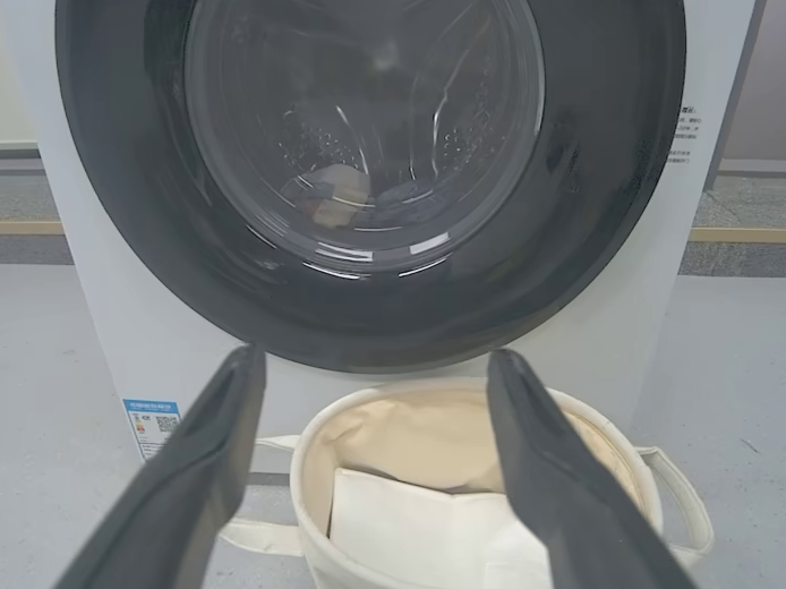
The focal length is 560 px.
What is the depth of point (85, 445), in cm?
81.1
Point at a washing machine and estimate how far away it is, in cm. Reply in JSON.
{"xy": [379, 104], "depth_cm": 50.2}
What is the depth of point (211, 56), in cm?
46.1
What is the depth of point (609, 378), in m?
0.59
